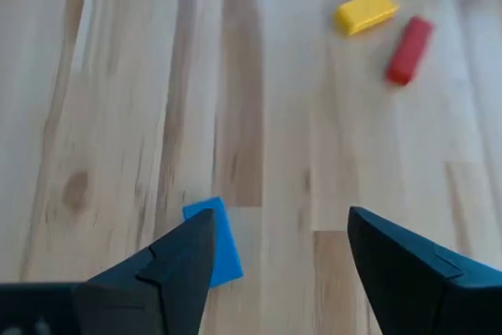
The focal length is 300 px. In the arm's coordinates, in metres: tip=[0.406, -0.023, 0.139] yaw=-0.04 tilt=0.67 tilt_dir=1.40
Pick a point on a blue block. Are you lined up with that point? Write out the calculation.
Blue block: at (227, 273)
Going straight down, the gripper lands at: (250, 243)
Offset right in the picture ~ -0.019 m
Offset up in the picture ~ -0.022 m
Picture right, in the arm's axes = (cos(yaw), sin(yaw)) = (cos(-0.04), sin(-0.04)) = (0.999, -0.040)
Picture up, in the arm's axes = (-sin(yaw), cos(yaw)) = (0.040, 0.999)
Move = offset right * picture right + offset up * picture up = -0.019 * (0.999, -0.040) + (-0.022) * (0.040, 0.999) = (-0.020, -0.021) m
Target = tip + move = (0.406, -0.023) + (-0.020, -0.021) = (0.386, -0.044) m
Distance to move = sqrt((-0.020)**2 + (-0.021)**2) = 0.029 m
Lined up (within 0.02 m)? 0.029 >= 0.02, so no
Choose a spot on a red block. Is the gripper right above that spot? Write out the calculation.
Red block: at (411, 49)
Going straight down, the gripper lands at: (250, 243)
Offset right in the picture ~ 0.160 m
Offset up in the picture ~ 0.192 m
Picture right, in the arm's axes = (cos(yaw), sin(yaw)) = (cos(-0.04), sin(-0.04)) = (0.999, -0.040)
Picture up, in the arm's axes = (-sin(yaw), cos(yaw)) = (0.040, 0.999)
Move = offset right * picture right + offset up * picture up = 0.160 * (0.999, -0.040) + 0.192 * (0.040, 0.999) = (0.168, 0.185) m
Target = tip + move = (0.406, -0.023) + (0.168, 0.185) = (0.574, 0.162) m
Distance to move = sqrt(0.168**2 + 0.185**2) = 0.250 m
Lined up (within 0.02 m)? 0.250 >= 0.02, so no
